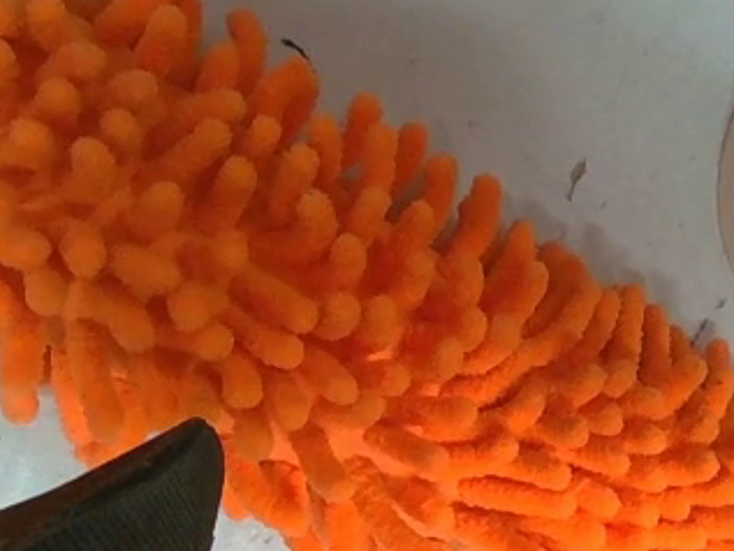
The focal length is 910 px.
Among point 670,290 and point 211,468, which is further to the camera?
point 670,290

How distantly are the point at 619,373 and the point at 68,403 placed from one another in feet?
0.376

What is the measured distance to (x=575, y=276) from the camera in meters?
0.212

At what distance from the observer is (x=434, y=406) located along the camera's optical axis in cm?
18.7

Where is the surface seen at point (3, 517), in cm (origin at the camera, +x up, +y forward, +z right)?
(-2.7, 10.7, -4.0)

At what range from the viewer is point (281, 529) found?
0.614 feet

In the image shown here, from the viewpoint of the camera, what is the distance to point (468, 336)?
7.27 inches

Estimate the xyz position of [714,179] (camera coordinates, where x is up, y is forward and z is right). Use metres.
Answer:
(0.027, 0.243, 0.096)

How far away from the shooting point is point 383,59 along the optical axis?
22.6cm

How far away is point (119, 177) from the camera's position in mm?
177

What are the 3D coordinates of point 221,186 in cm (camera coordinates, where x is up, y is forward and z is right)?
(1.6, 17.7, -2.6)

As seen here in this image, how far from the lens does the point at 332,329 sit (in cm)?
17.5

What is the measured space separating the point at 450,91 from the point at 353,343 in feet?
0.255

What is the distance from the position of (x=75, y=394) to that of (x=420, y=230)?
7.6 centimetres

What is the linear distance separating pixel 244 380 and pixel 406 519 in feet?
0.168

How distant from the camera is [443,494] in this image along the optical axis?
0.650 ft

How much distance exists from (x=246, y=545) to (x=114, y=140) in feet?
0.340

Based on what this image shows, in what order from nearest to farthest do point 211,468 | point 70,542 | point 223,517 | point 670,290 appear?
point 70,542
point 211,468
point 223,517
point 670,290

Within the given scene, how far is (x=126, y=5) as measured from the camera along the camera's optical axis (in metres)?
0.185

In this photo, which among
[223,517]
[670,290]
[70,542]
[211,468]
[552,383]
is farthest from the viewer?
[670,290]

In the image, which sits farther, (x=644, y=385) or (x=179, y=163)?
(x=644, y=385)

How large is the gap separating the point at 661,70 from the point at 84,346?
160 mm
